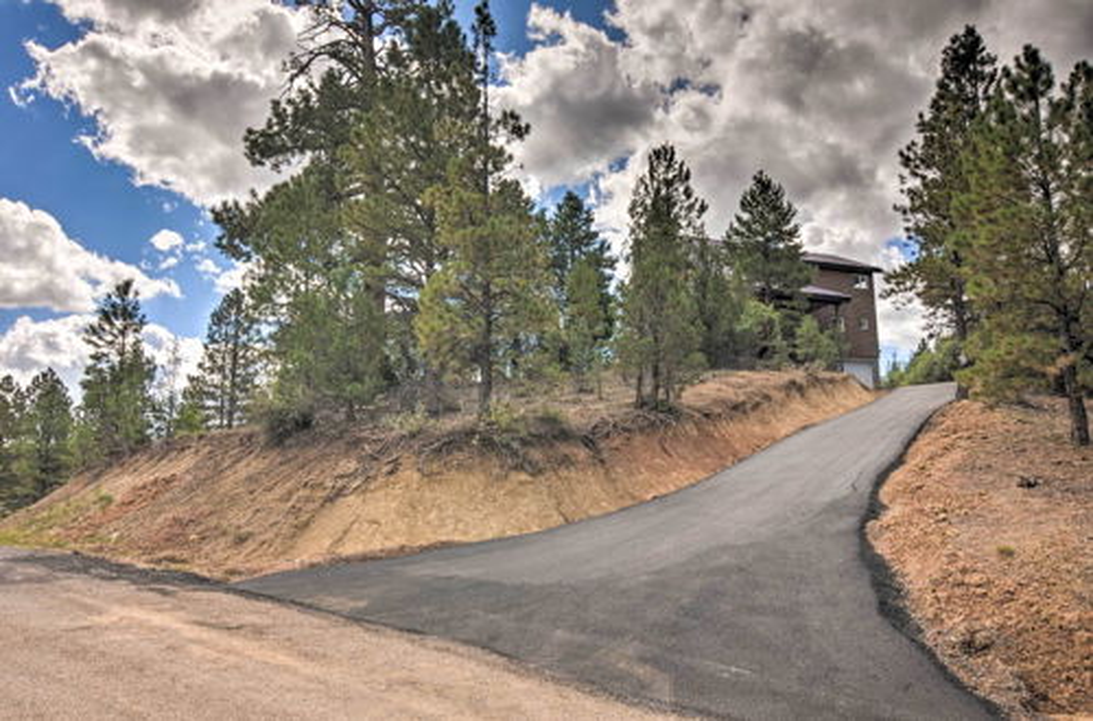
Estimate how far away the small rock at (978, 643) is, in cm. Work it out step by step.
Opposite edges: (958, 643), (993, 643)
True size: about 32.8 cm
Apparent size = 993 - 958 = 35 px
Focal length: about 590 px
Depth = focal length * true size / apparent size = 590 * 32.8 / 35 = 552.9 cm
